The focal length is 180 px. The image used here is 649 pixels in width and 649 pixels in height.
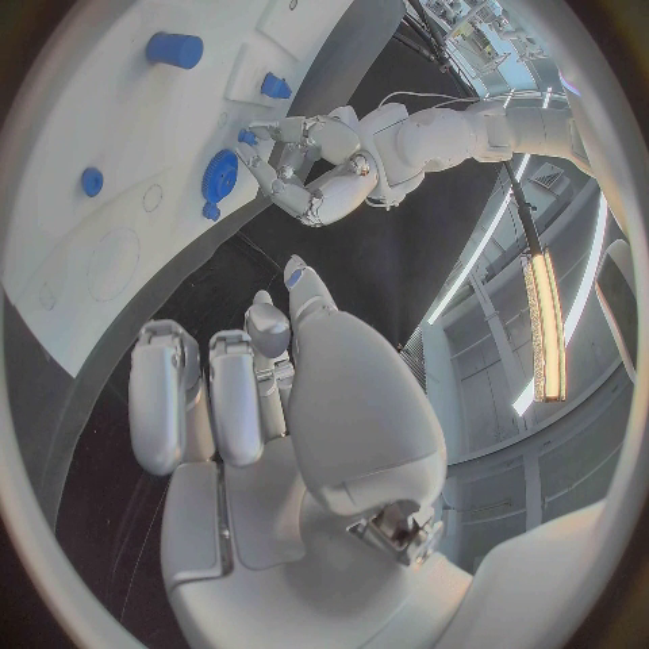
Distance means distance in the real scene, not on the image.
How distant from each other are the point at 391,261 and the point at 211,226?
86.8cm

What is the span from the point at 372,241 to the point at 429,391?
1393mm

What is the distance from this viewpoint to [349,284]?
1006mm

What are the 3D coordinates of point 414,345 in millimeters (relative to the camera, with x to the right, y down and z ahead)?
(1006, 182, 1747)

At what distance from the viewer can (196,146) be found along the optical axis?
13.3 cm

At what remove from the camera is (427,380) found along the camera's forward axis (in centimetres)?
163.6

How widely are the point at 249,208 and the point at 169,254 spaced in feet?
0.76

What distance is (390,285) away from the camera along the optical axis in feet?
3.19

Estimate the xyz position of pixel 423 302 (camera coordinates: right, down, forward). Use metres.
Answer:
(0.642, -0.105, 0.997)

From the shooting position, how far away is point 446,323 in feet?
8.30

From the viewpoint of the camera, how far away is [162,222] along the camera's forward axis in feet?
0.49

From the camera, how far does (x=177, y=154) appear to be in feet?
0.39

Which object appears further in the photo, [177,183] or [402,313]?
[402,313]

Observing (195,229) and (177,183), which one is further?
(195,229)

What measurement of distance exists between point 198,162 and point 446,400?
2396 mm

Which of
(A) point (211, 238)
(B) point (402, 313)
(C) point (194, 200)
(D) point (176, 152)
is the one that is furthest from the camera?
(B) point (402, 313)

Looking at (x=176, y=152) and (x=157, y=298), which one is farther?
(x=157, y=298)

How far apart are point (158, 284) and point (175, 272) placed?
0.107ft

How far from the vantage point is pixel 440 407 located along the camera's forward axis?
1.58 meters

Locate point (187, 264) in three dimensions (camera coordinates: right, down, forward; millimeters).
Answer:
(-210, -77, 246)

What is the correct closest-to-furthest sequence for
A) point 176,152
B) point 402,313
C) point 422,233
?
point 176,152 → point 422,233 → point 402,313

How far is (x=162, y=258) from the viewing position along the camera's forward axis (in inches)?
7.10
